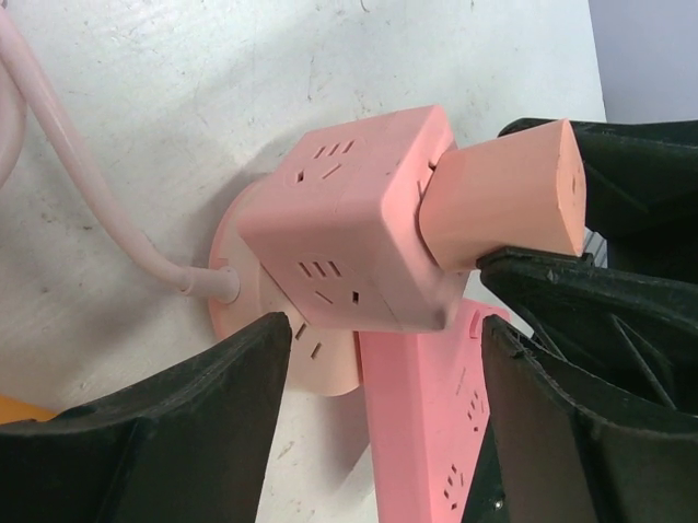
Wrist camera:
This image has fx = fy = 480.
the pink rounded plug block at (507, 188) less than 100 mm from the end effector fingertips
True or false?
True
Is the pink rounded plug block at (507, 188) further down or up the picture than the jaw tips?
Up
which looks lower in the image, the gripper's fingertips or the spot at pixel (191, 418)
The spot at pixel (191, 418)
